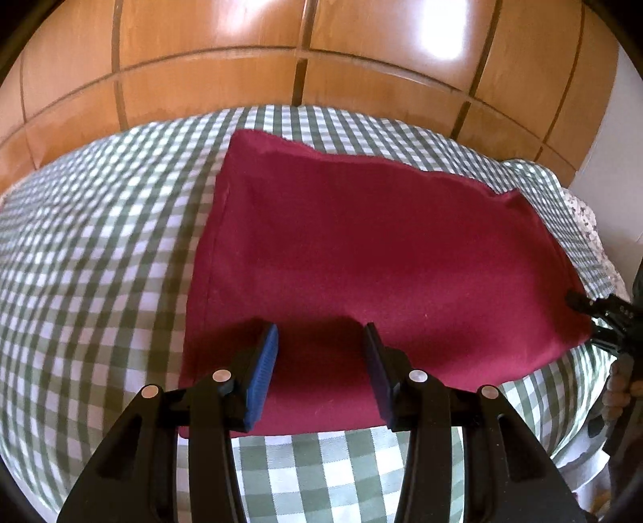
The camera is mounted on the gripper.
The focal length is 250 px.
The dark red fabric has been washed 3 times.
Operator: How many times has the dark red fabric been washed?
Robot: 3 times
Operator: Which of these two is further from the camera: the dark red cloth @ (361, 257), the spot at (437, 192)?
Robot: spot at (437, 192)
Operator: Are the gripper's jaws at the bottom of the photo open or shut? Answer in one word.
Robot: Open
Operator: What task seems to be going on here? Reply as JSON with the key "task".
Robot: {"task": "folding or handling a piece of fabric"}
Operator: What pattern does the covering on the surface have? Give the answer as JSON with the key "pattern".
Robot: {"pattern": "checked"}
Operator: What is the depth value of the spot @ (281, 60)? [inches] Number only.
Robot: 11.9
